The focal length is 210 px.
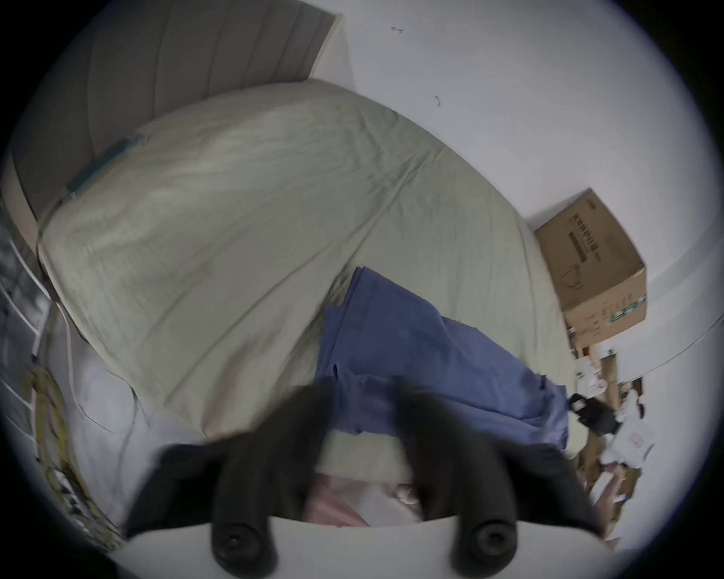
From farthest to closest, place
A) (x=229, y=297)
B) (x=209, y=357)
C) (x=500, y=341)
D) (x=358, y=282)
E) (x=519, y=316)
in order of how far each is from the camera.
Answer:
(x=519, y=316) > (x=500, y=341) > (x=358, y=282) > (x=229, y=297) > (x=209, y=357)

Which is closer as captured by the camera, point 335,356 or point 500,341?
point 335,356

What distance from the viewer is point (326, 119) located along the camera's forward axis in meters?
0.412

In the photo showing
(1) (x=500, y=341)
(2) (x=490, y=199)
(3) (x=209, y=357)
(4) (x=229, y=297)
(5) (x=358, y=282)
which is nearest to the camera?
(3) (x=209, y=357)

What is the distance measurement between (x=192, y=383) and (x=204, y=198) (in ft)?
0.658

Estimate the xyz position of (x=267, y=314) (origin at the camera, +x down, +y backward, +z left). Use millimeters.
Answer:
(21, -175, 83)

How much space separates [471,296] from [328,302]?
25.4 cm

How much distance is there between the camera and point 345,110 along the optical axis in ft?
1.642

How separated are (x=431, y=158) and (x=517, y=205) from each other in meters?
0.758

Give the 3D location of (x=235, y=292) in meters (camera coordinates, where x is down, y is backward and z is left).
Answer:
(0.002, -0.170, 0.114)

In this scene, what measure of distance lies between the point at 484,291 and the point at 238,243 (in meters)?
0.399

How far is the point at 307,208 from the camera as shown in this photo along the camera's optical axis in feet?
0.834

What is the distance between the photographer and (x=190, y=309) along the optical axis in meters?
0.144

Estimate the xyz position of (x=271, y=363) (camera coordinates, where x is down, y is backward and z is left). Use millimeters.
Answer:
(60, -159, 74)

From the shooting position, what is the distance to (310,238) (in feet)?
0.770

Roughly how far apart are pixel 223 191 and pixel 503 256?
2.051 ft

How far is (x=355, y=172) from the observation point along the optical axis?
13.41 inches

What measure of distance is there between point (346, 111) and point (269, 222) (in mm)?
549

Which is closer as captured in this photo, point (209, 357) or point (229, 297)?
point (209, 357)

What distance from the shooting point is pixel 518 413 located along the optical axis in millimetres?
252

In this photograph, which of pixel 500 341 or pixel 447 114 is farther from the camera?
pixel 447 114

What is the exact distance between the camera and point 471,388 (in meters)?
0.231

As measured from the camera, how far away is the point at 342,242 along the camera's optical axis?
254 mm
